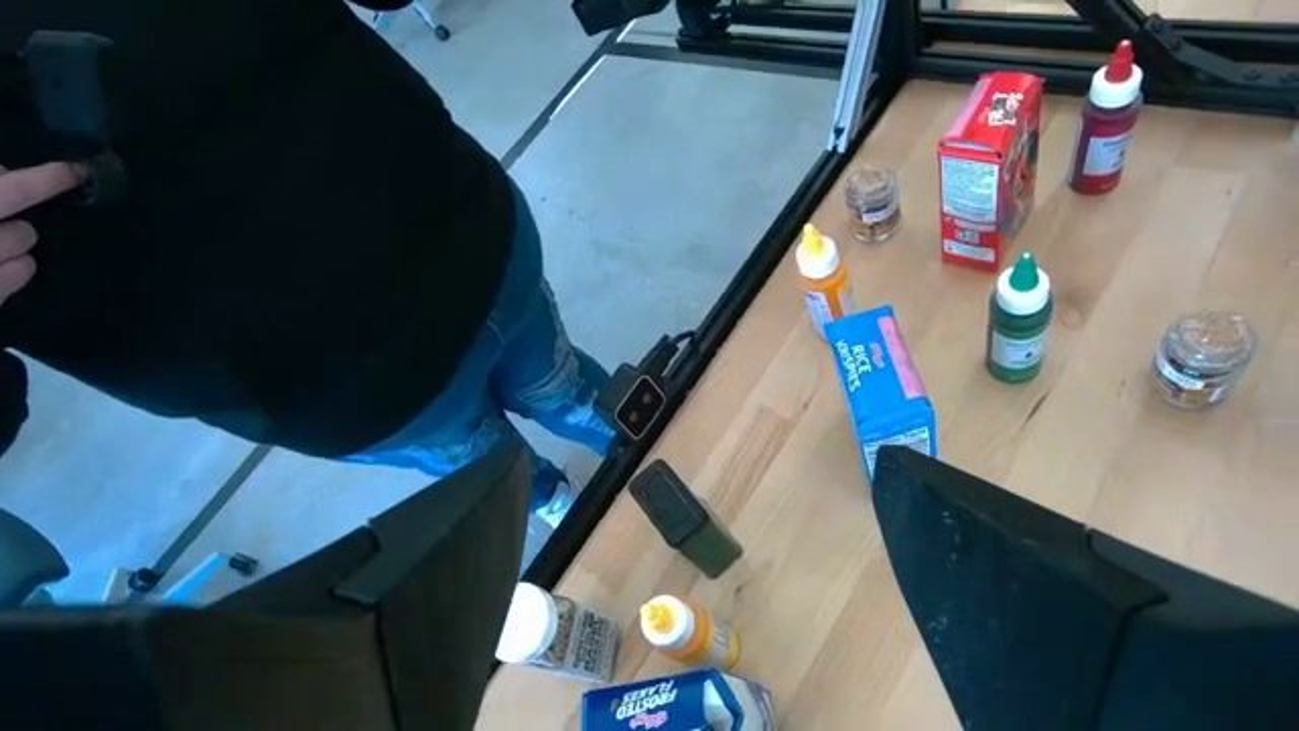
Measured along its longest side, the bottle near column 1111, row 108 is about 4.3 inches.
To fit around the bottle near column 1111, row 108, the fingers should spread 1.4 inches.
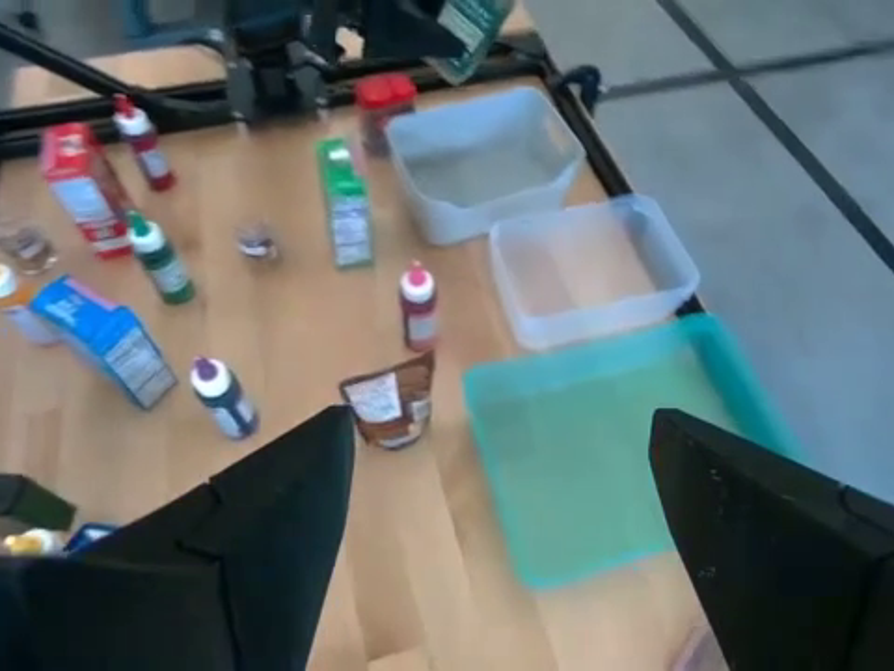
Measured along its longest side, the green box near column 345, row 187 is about 5.2 inches.
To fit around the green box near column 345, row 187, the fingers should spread 1.7 inches.
